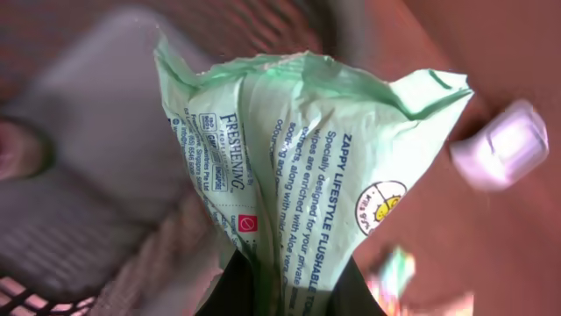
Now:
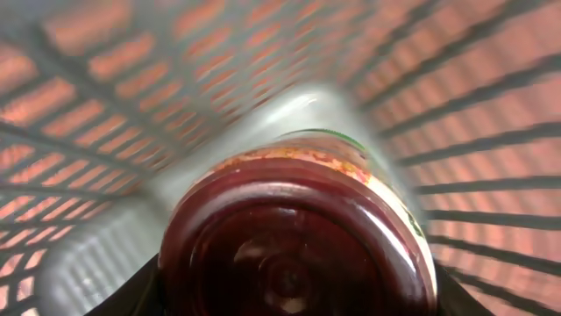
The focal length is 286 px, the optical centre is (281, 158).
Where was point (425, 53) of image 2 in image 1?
out of view
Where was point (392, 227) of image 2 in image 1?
moved
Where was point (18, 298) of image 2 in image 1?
out of view
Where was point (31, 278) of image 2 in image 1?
out of view
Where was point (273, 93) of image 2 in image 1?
[90, 19]
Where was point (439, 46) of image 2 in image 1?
out of view
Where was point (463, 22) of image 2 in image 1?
out of view
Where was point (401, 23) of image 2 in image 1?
out of view
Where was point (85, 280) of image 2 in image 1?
out of view
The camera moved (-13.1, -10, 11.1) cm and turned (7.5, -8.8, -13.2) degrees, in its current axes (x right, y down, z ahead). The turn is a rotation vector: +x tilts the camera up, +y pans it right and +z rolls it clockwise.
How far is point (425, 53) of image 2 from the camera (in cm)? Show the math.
In image 1: out of view, so can't triangulate
Depth by eye ≈ 20.1 cm
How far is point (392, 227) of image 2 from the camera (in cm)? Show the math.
In image 1: it moved, so can't triangulate
Depth by eye ≈ 6.6 cm
